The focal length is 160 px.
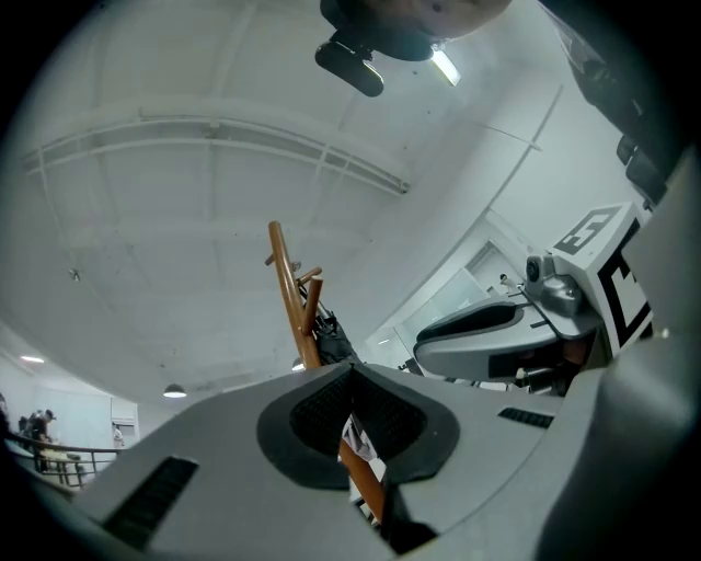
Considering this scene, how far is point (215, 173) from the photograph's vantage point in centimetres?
136.1

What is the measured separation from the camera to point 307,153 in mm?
1569

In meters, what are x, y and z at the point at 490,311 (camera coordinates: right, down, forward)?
(0.140, 0.030, 0.136)

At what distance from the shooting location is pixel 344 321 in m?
3.845

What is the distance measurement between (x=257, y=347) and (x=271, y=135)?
4.834 m

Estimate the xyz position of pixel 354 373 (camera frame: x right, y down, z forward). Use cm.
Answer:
(0.2, 5.8, 9.7)

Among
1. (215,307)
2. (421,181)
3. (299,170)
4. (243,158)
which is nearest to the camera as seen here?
(243,158)

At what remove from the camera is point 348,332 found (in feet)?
12.355

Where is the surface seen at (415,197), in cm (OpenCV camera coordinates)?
(103.4, -135.3, 238.9)

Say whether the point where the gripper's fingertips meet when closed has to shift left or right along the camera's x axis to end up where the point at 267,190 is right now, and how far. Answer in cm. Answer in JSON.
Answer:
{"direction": "left", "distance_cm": 106.6}

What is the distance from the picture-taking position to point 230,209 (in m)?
1.770

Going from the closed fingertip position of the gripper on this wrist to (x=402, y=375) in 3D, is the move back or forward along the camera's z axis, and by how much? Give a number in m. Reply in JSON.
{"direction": "back", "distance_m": 0.023}

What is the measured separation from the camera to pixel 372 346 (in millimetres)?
4559

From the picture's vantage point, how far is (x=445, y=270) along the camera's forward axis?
3.660 m

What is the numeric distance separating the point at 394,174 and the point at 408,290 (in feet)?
5.978

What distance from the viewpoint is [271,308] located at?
3.454 metres

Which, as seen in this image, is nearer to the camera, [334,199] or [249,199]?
[249,199]

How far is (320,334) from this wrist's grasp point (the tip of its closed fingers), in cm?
16.2

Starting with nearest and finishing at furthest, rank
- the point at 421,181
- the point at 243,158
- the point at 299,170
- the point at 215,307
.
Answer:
the point at 243,158 → the point at 299,170 → the point at 421,181 → the point at 215,307

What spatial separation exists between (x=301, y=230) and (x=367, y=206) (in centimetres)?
116.2

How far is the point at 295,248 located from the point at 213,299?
1.925m

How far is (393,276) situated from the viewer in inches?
110.30

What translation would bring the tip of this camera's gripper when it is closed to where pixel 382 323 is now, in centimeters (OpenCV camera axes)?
(60.3, 75.5, 299.9)

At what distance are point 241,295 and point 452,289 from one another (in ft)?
15.800

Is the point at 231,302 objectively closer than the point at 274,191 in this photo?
No

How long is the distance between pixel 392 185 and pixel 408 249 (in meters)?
1.047

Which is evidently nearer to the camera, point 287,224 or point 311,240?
point 287,224
